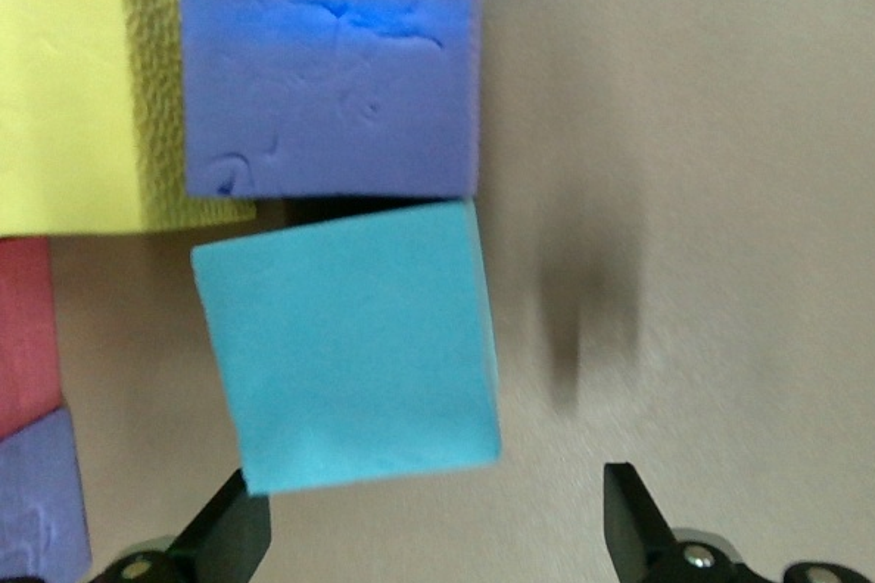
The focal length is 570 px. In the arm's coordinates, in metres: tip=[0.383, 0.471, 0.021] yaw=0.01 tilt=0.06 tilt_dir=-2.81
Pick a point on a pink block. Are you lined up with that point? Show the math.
Pink block: at (31, 393)
Going straight down, the gripper lands at: (445, 433)
Offset right in the picture ≈ -0.132 m
Offset up in the picture ≈ 0.017 m
Picture right, in the arm's axes = (cos(yaw), sin(yaw)) = (cos(0.01), sin(0.01)) = (1.000, 0.010)
Picture up, in the arm's axes = (-sin(yaw), cos(yaw)) = (-0.010, 1.000)
Move = offset right * picture right + offset up * picture up = -0.132 * (1.000, 0.010) + 0.017 * (-0.010, 1.000) = (-0.132, 0.016) m
Target = tip + move = (0.383, 0.471) + (-0.132, 0.016) = (0.251, 0.487) m
Distance to move = sqrt((-0.132)^2 + 0.016^2) = 0.133 m
Lined up (within 0.02 m)? 0.133 >= 0.02, so no
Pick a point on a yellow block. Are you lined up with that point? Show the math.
Yellow block: at (90, 18)
Going straight down, the gripper lands at: (445, 433)
Offset right in the picture ≈ -0.067 m
Offset up in the picture ≈ 0.118 m
Picture right, in the arm's axes = (cos(yaw), sin(yaw)) = (cos(0.01), sin(0.01)) = (1.000, 0.010)
Picture up, in the arm's axes = (-sin(yaw), cos(yaw)) = (-0.010, 1.000)
Move = offset right * picture right + offset up * picture up = -0.067 * (1.000, 0.010) + 0.118 * (-0.010, 1.000) = (-0.068, 0.117) m
Target = tip + move = (0.383, 0.471) + (-0.068, 0.117) = (0.315, 0.588) m
Distance to move = sqrt((-0.068)^2 + 0.117^2) = 0.135 m
Lined up (within 0.02 m)? 0.135 >= 0.02, so no
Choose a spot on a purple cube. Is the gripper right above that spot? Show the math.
Purple cube: at (332, 19)
Going straight down, the gripper lands at: (445, 433)
Offset right in the picture ≈ -0.016 m
Offset up in the picture ≈ 0.115 m
Picture right, in the arm's axes = (cos(yaw), sin(yaw)) = (cos(0.01), sin(0.01)) = (1.000, 0.010)
Picture up, in the arm's axes = (-sin(yaw), cos(yaw)) = (-0.010, 1.000)
Move = offset right * picture right + offset up * picture up = -0.016 * (1.000, 0.010) + 0.115 * (-0.010, 1.000) = (-0.017, 0.115) m
Target = tip + move = (0.383, 0.471) + (-0.017, 0.115) = (0.366, 0.586) m
Distance to move = sqrt((-0.017)^2 + 0.115^2) = 0.116 m
Lined up (within 0.02 m)? 0.116 >= 0.02, so no
